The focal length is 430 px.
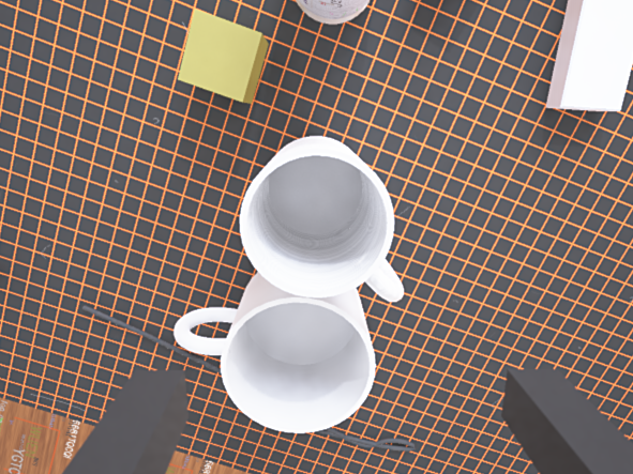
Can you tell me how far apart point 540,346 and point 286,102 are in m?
0.265

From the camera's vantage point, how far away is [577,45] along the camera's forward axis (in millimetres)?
260

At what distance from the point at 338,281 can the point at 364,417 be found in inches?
7.50

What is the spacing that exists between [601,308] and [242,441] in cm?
30.2

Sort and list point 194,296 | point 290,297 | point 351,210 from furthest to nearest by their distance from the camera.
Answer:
1. point 194,296
2. point 351,210
3. point 290,297

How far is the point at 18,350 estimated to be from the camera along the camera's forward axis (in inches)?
13.15

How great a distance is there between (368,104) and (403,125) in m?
0.027

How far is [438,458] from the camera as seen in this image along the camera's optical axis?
0.365 metres

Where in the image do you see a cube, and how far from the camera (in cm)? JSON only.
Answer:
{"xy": [223, 57], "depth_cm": 24.2}

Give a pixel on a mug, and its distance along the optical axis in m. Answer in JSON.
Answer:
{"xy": [319, 222], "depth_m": 0.304}

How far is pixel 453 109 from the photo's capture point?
0.945 feet

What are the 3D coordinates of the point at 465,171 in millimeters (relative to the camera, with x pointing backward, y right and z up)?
(-299, 102, 45)

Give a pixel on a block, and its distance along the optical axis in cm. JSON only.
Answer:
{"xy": [598, 46], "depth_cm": 26.0}

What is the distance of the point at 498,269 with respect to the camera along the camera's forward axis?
319 mm

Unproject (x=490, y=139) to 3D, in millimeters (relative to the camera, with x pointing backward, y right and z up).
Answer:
(-294, 117, 66)

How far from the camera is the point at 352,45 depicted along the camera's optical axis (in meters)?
0.277

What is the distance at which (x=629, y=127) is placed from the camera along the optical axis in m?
0.292

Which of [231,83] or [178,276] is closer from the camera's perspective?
[231,83]

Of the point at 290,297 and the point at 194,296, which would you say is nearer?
the point at 290,297

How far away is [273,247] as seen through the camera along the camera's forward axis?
24.0 centimetres
